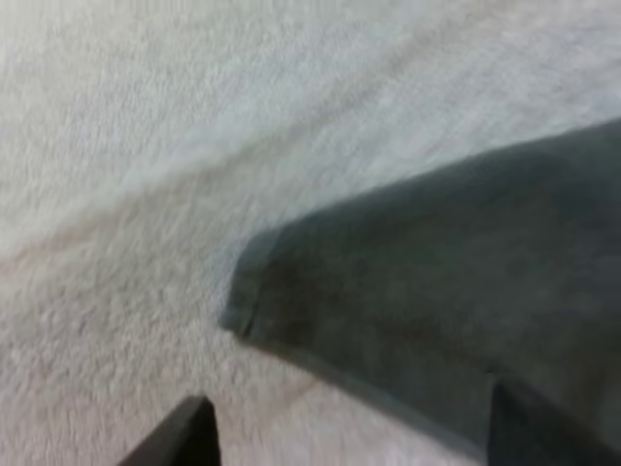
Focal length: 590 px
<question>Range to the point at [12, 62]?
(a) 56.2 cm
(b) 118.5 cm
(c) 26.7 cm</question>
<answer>c</answer>
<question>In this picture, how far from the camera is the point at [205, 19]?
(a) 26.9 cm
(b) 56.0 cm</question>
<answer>a</answer>
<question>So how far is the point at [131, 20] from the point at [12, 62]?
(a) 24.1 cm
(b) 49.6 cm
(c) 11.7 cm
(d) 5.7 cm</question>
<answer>d</answer>
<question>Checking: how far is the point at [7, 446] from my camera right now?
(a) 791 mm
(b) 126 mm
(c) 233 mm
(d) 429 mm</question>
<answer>c</answer>
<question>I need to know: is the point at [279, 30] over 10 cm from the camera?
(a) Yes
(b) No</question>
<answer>a</answer>
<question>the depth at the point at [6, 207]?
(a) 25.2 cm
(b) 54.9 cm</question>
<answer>a</answer>
